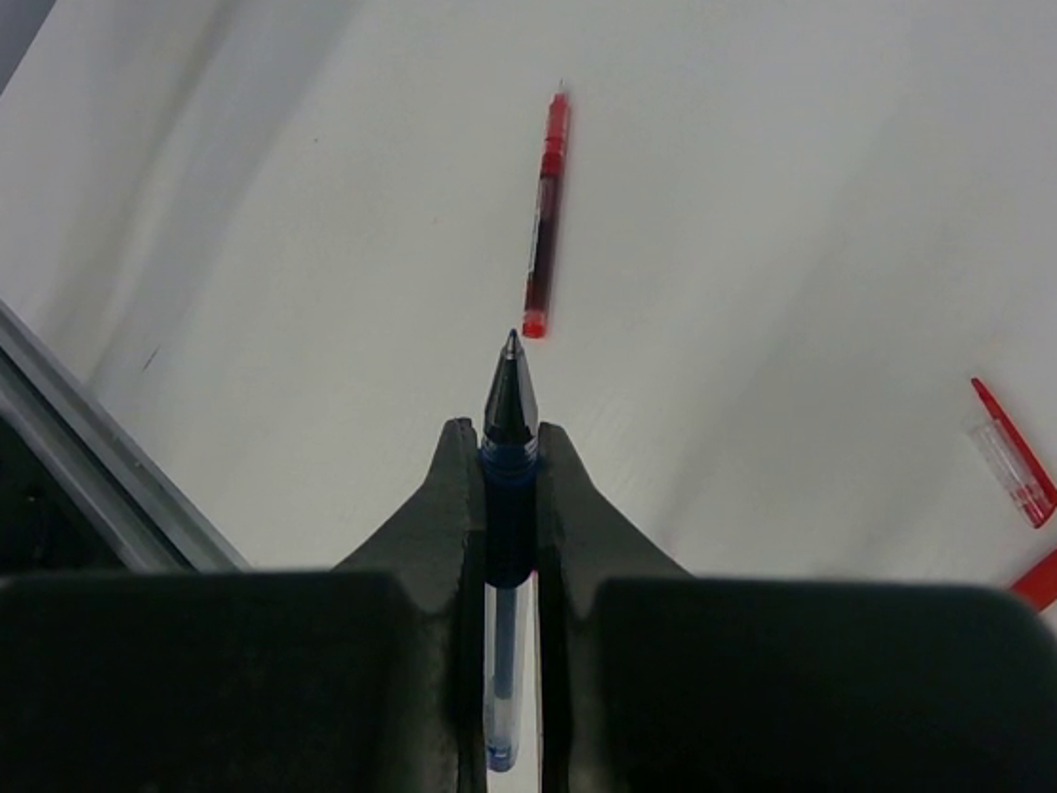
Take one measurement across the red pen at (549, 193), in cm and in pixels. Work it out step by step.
True size ≈ 12.0 cm
Endpoints: (533, 338), (561, 88)
Size in pixels = sqrt((561 - 533)^2 + (338 - 88)^2) = 252 px
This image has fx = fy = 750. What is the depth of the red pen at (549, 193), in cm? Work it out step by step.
Distance = focal length * true size / size in pixels = 750 * 12.0 / 252 = 35.7 cm
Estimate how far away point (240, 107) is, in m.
0.439
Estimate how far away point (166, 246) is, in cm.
44.0
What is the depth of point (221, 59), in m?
0.455
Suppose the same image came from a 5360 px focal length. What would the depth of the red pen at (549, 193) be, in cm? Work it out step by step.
Distance = focal length * true size / size in pixels = 5360 * 12.0 / 252 = 255.2 cm
